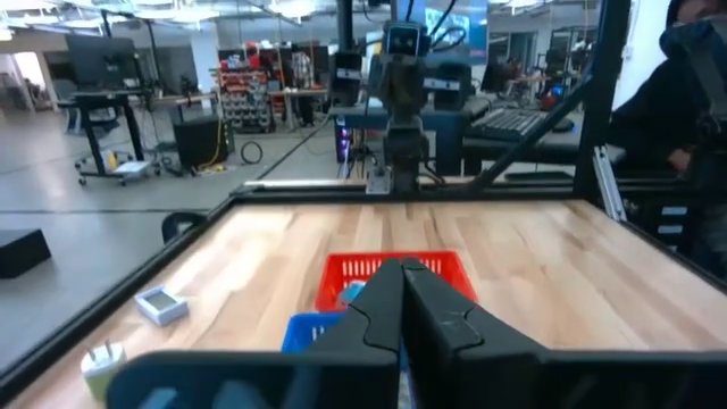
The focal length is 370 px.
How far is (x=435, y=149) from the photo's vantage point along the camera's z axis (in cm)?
105.8

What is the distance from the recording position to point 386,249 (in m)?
0.57

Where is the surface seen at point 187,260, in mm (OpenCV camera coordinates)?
(-271, 80, 555)

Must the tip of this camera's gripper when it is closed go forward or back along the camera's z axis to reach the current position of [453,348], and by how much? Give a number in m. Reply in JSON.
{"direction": "back", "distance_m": 0.050}

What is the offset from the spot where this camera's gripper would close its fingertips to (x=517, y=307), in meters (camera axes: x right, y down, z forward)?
(0.163, 0.096, 0.313)

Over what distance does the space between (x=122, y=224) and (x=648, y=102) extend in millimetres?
3362

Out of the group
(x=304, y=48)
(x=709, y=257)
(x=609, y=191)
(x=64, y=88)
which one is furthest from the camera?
(x=304, y=48)

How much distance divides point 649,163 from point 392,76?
1201mm

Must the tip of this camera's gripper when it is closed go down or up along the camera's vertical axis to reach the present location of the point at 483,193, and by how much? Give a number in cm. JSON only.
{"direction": "up", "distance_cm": 4.8}

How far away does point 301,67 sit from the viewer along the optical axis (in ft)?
15.94

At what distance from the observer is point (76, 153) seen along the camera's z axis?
4.74 metres

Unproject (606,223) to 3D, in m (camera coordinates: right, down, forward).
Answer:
(0.415, 0.027, 0.632)

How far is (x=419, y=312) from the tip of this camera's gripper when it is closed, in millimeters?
32

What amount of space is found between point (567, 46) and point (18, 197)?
607.3cm

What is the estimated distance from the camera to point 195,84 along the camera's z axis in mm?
4883

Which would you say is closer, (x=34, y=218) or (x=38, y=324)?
(x=38, y=324)

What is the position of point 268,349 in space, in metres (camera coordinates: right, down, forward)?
(-0.100, 0.144, 0.372)

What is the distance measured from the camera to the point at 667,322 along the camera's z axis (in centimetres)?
38.7

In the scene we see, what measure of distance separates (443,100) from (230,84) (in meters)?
4.92

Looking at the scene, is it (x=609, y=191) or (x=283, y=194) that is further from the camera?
(x=283, y=194)

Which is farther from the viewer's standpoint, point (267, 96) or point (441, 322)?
point (267, 96)

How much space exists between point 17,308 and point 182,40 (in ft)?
12.81

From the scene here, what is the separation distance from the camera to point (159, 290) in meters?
0.46

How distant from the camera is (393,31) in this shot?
1.711ft

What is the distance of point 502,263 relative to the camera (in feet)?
1.70

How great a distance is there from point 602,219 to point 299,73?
15.734ft

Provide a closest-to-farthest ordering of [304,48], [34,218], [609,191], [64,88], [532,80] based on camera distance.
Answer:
[609,191] → [34,218] → [64,88] → [532,80] → [304,48]
